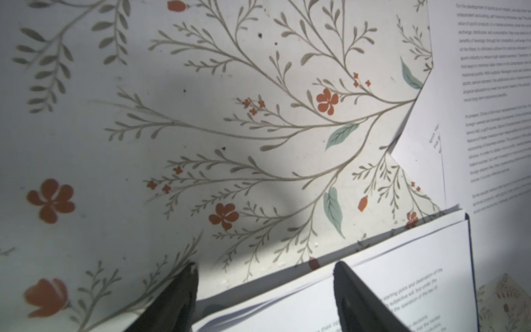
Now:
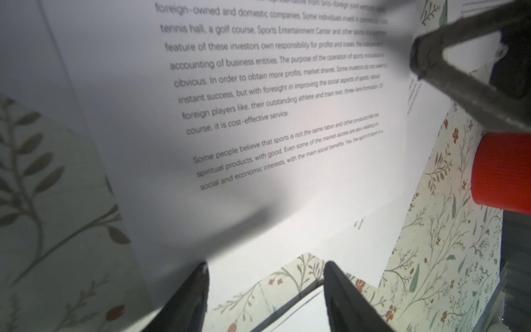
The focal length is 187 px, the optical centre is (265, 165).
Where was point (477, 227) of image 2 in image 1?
out of view
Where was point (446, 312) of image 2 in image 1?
out of view
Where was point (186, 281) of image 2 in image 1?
on the gripper
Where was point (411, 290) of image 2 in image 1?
out of view
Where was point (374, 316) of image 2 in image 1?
on the gripper
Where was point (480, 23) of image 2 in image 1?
moved
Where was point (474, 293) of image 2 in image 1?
out of view
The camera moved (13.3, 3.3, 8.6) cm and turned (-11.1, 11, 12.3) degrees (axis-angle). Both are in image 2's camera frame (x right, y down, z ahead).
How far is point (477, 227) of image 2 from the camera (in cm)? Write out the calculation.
Same point in image 1: out of view, so can't triangulate
Depth ≈ 30.3 cm
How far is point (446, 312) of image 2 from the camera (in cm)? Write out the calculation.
Same point in image 1: out of view, so can't triangulate
Depth ≈ 27.8 cm
